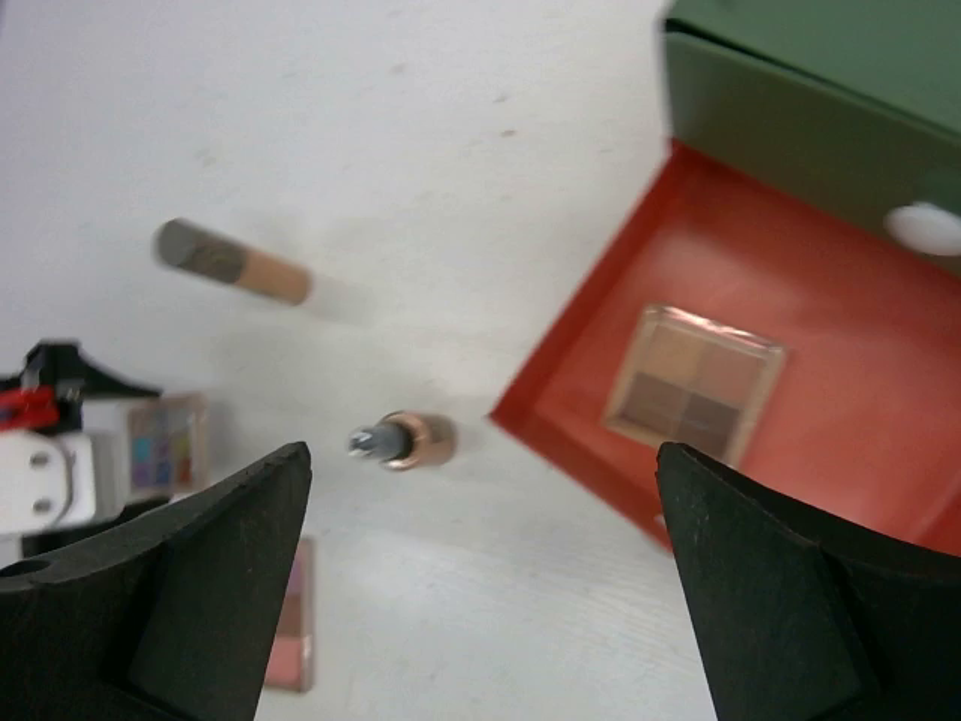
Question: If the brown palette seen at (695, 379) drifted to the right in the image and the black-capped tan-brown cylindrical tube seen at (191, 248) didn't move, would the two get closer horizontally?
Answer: no

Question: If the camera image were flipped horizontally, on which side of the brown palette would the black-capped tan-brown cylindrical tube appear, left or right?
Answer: right

